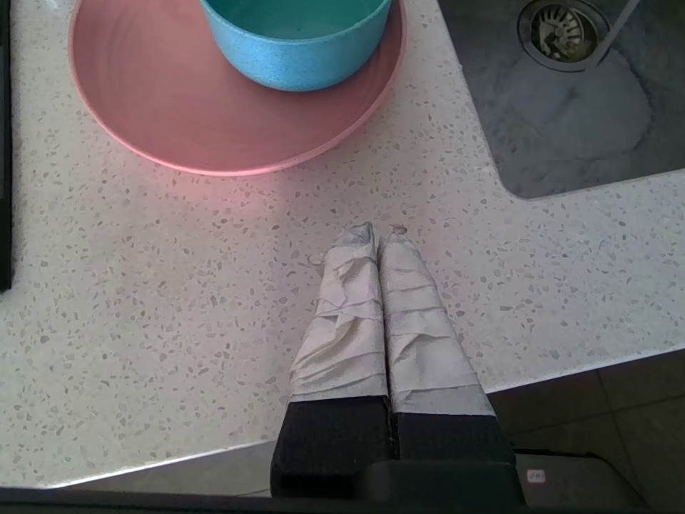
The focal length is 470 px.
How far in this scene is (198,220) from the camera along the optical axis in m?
0.276

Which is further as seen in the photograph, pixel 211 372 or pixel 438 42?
pixel 438 42

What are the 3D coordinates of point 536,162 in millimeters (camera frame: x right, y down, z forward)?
(124, -60, 300)

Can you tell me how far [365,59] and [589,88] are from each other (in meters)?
0.156

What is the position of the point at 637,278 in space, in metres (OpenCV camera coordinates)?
(0.174, 0.013, 0.279)

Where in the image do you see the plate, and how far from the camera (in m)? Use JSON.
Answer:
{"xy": [168, 121], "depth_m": 0.280}

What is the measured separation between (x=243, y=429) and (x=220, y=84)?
211 mm

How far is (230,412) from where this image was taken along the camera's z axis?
0.245 m

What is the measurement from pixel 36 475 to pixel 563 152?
357 millimetres

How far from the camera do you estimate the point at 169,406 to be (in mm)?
244

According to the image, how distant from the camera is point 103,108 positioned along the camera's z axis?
266 mm

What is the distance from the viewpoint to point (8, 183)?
10.87 inches

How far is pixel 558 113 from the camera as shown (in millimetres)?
312

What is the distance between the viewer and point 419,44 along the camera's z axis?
0.322 metres

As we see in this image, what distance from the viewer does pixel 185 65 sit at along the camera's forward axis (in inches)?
11.76

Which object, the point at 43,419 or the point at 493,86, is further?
the point at 493,86

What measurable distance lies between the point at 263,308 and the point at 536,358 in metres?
0.155
